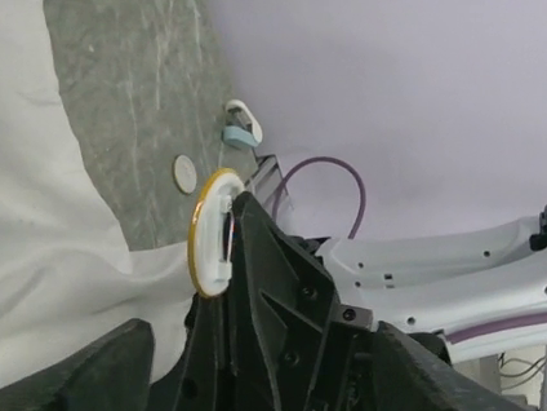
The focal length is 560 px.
gripper to the brooch: go left or go right? Use a full sentence. Answer: Relative to the end effector, the brooch falls on the left.
What is the remaining forward travel for the fingers to reach the brooch? Use a full sentence. Answer: The forward distance from the fingertips along the tool axis to the brooch is 4.2cm.
